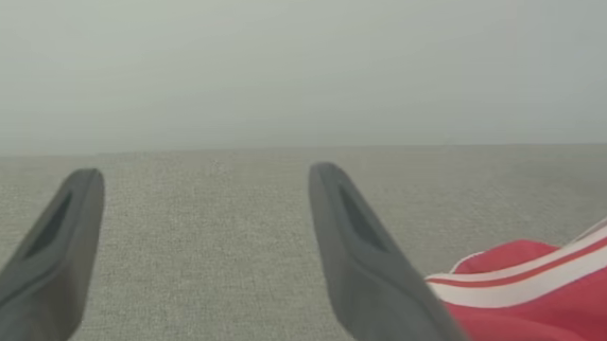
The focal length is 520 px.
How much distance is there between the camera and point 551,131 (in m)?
0.78

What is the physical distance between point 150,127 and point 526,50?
1.614 ft

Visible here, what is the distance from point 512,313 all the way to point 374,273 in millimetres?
209

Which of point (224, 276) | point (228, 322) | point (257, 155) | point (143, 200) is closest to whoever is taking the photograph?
point (228, 322)

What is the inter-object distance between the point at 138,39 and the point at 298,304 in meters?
0.40

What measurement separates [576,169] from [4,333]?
1.717ft

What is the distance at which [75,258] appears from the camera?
3.06 inches

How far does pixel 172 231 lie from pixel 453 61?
0.47 meters

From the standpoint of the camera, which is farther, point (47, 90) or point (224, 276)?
point (47, 90)

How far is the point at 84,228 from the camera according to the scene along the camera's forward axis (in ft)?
0.27

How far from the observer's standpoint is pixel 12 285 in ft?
0.23

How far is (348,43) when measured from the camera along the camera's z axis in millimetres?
634

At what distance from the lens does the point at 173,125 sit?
25.02 inches

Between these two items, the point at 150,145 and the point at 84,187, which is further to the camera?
the point at 150,145

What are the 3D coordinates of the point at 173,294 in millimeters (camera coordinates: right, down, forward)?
(-77, 74, 303)

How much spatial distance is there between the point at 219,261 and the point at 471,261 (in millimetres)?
150

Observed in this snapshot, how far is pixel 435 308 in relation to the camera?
0.245 feet

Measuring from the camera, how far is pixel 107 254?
0.33 meters

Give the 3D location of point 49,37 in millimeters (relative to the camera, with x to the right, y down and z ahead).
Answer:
(-288, -151, 547)

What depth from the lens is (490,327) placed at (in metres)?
0.26

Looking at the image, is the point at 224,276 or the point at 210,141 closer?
the point at 224,276

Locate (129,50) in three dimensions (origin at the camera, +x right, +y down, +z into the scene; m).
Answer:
(-0.202, -0.140, 0.575)

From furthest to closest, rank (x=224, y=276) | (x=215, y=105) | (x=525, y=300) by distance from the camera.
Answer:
(x=215, y=105), (x=224, y=276), (x=525, y=300)
